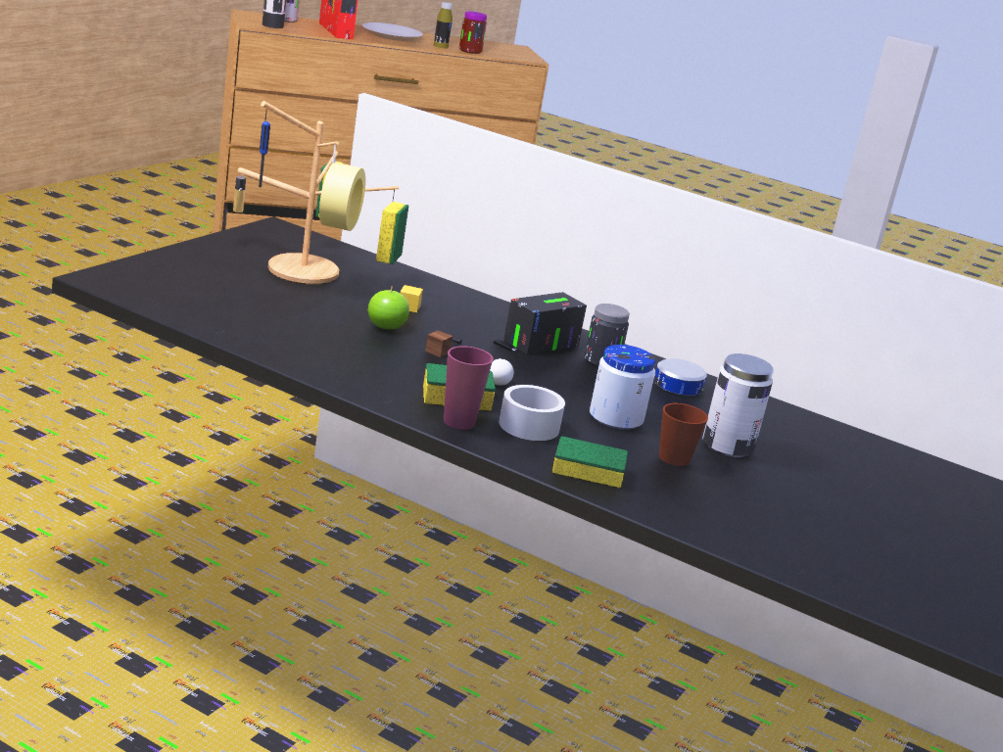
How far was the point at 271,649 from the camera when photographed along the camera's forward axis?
8.376 ft

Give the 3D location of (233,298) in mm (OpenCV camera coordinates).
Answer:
(-462, -134, 2341)

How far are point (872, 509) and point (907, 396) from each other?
55.8 cm

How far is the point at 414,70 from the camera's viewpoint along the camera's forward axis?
150.99 inches

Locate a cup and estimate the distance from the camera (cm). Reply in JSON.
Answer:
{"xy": [465, 385], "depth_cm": 198.3}

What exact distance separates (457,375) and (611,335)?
1.346ft

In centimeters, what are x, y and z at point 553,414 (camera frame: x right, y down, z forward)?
(7.8, 5.8, 202.0)

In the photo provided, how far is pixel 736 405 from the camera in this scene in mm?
2050

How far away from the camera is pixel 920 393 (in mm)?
2484

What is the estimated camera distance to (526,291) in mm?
2844

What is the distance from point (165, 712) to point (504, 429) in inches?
32.60

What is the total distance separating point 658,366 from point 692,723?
730 mm

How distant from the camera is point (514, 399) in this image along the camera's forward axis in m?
2.079

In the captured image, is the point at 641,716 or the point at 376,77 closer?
the point at 641,716

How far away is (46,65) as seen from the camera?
458.9cm

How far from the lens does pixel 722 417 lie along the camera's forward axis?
81.40 inches

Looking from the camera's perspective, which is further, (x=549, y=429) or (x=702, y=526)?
(x=549, y=429)

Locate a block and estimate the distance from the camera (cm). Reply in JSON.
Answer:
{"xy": [412, 297], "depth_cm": 240.8}

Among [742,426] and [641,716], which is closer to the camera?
[742,426]
